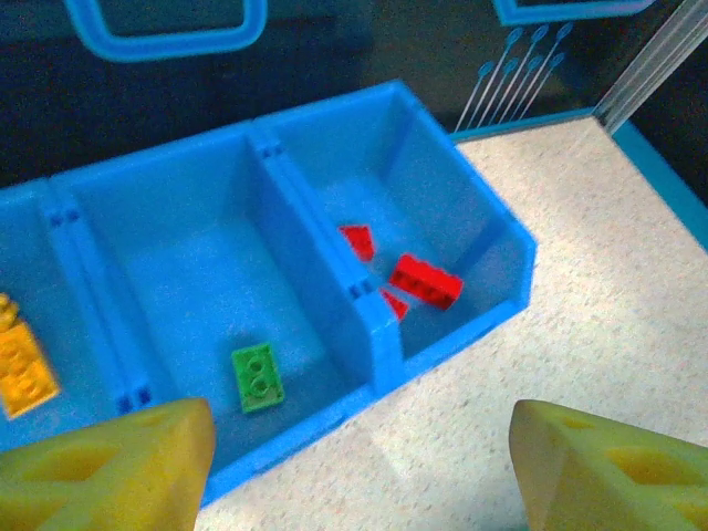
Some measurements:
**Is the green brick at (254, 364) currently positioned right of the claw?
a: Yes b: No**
b

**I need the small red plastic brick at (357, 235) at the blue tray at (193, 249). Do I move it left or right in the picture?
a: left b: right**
a

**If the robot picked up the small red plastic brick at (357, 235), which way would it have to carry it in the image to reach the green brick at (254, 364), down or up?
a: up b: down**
b

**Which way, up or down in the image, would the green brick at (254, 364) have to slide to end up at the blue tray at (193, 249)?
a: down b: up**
b

